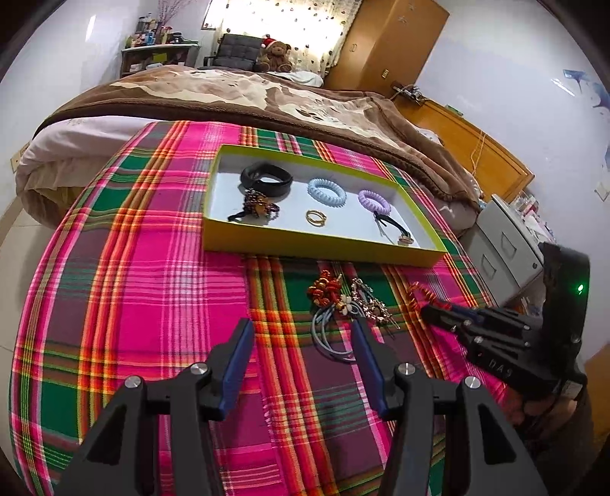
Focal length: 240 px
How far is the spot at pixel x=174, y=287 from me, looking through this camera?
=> 0.153 m
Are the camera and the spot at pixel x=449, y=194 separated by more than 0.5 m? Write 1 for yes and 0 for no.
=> 1
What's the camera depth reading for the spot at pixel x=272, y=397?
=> 0.129 m
